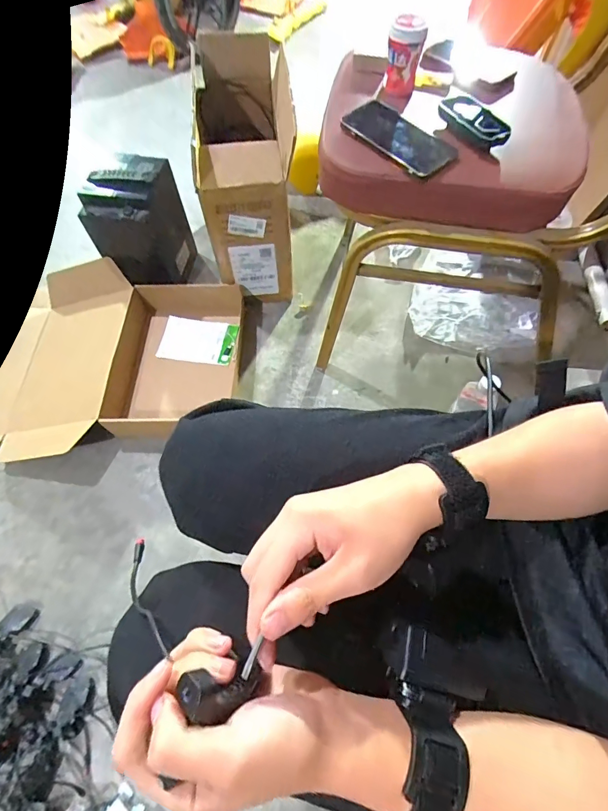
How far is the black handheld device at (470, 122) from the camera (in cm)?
56.6
